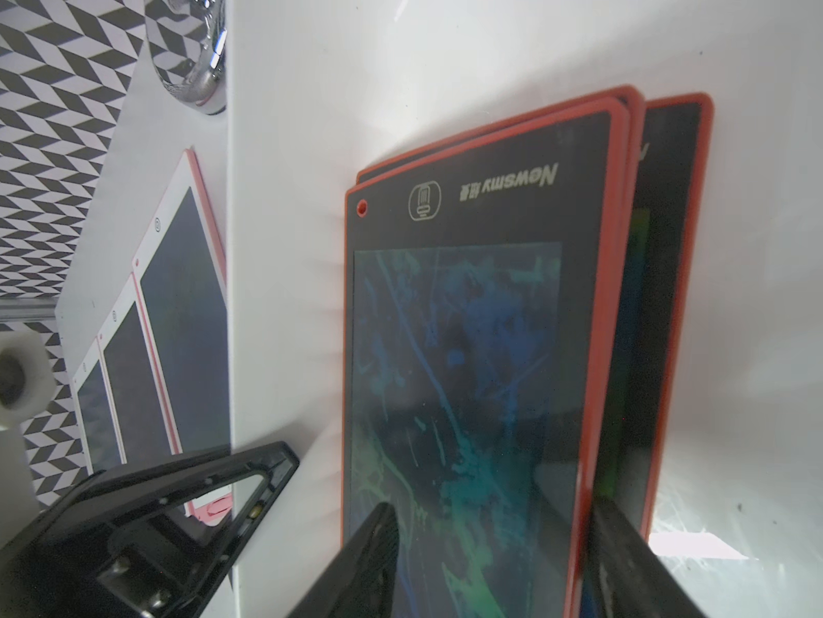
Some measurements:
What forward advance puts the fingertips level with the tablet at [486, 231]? approximately 4.3 centimetres
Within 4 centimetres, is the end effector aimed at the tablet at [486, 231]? nope
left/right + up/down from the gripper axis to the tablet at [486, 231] right by 0.9 centimetres and up by 6.2 centimetres
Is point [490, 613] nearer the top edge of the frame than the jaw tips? nope
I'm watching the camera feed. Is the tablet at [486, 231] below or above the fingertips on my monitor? above
